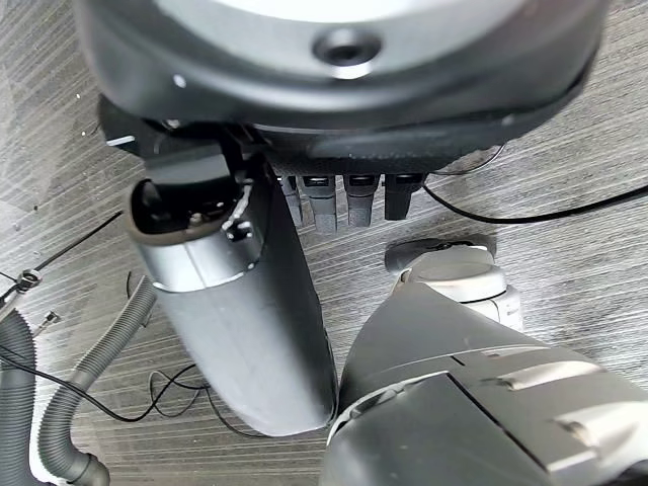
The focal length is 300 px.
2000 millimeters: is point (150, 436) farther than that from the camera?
No.
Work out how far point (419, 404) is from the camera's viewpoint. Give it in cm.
About 10.0 centimeters.
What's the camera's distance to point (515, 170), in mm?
About 511 millimeters.
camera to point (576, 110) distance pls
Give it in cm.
About 47.9 centimeters.
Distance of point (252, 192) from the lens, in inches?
About 2.5 inches.
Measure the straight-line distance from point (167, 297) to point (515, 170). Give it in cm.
About 58.7 centimeters.
